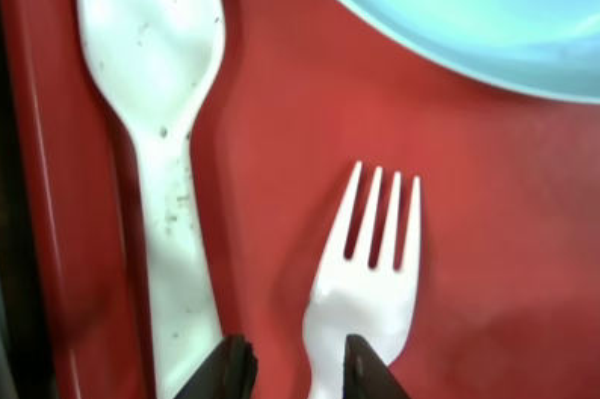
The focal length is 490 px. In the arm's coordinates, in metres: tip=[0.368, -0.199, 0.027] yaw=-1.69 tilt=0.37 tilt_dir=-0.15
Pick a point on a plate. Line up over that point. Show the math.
Plate: pixel (525, 5)
Going straight down, the gripper lands at: (293, 304)
Offset right in the image: about 0.053 m
Offset up in the image: about 0.075 m
Image right, in the arm's axes = (cos(yaw), sin(yaw)) = (cos(-1.69), sin(-1.69)) = (-0.119, -0.993)
Image up, in the arm's axes = (-sin(yaw), cos(yaw)) = (0.993, -0.119)
Move = offset right * image right + offset up * image up = 0.053 * (-0.119, -0.993) + 0.075 * (0.993, -0.119) = (0.068, -0.062) m
Goal = tip + move = (0.368, -0.199) + (0.068, -0.062) = (0.436, -0.261) m
Distance to move = sqrt(0.068^2 + (-0.062)^2) = 0.092 m
Lined up before moving (within 0.02 m)? 0.092 >= 0.02, so no
